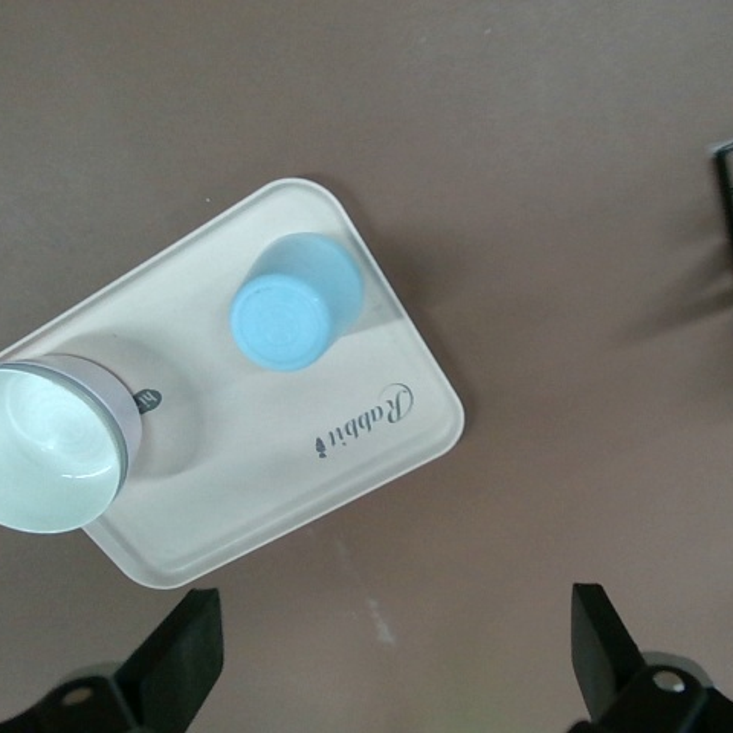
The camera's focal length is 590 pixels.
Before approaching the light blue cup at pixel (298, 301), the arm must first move 6.3cm left and 8.7cm up.
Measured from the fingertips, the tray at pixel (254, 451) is 30.6cm away.
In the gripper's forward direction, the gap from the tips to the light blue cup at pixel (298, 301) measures 15.8cm.
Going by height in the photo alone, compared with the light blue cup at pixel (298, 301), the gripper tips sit lower.
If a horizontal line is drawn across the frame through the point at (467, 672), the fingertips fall above it.
